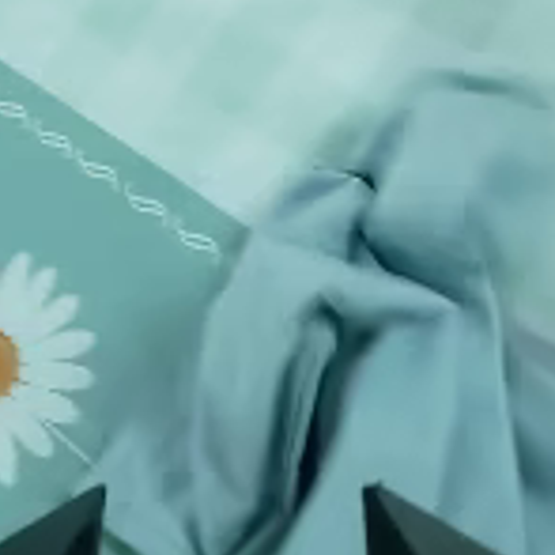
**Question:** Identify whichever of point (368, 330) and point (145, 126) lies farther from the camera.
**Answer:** Point (145, 126) is more distant.

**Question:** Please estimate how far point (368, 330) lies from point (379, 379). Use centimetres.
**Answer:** Just about 2.3 cm.

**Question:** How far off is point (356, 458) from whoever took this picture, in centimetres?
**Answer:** 34.5 cm or so.

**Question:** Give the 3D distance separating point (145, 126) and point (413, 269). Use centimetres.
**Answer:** ~15.8 cm

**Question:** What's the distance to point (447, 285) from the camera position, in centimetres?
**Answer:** 36.6 cm, roughly.

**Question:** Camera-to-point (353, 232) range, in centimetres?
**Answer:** Close to 38.8 cm.

